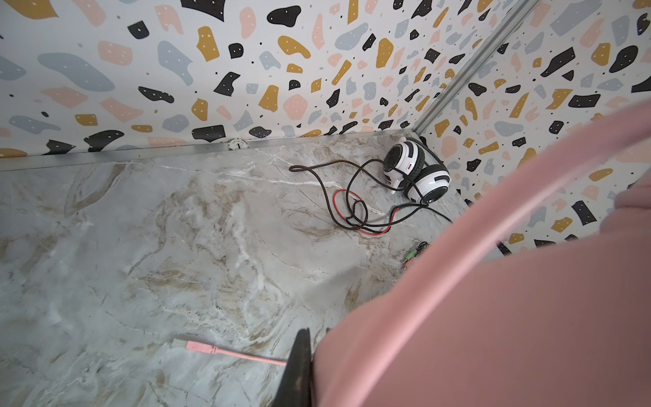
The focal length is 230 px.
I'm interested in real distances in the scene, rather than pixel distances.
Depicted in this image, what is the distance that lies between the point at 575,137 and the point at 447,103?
788 mm

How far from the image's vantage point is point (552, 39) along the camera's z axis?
1.710 ft

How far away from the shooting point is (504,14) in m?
0.542

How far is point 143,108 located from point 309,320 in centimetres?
38.5

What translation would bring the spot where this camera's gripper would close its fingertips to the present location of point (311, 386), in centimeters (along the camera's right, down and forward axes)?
(-0.2, -0.4, -2.7)

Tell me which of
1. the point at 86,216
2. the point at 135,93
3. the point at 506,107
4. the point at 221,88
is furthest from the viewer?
the point at 506,107

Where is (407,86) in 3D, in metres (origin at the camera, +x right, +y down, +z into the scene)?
(0.223, -0.310, 0.596)

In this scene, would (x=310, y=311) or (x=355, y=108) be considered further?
(x=355, y=108)

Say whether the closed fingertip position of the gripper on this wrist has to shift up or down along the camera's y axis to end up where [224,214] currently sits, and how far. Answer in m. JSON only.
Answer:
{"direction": "up", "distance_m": 0.050}

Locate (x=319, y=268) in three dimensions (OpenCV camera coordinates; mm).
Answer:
(-4, 87, 392)

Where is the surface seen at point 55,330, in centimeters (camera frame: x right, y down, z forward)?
(-27.9, 11.3, 23.9)

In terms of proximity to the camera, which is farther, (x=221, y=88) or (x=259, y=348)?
(x=221, y=88)

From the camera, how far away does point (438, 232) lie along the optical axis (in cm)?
56.2

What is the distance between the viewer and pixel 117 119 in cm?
33.5

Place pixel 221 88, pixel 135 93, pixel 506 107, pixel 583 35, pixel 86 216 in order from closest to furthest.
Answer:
pixel 86 216
pixel 135 93
pixel 221 88
pixel 583 35
pixel 506 107

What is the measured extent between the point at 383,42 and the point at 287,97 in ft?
0.700

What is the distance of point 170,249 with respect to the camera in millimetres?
315

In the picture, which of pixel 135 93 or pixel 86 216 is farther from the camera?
pixel 135 93

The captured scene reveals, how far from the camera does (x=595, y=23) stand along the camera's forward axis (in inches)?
18.63

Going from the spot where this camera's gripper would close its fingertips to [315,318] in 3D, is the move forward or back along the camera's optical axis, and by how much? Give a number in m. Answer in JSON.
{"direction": "forward", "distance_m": 0.255}

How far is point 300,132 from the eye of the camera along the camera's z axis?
21.52 inches

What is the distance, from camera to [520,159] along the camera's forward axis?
24.10 inches

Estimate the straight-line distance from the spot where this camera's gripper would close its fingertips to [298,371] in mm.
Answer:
24

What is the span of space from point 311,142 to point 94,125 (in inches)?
14.38

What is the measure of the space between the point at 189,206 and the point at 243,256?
11.0cm

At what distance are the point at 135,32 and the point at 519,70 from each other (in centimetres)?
78.9

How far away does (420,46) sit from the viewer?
1.653 feet
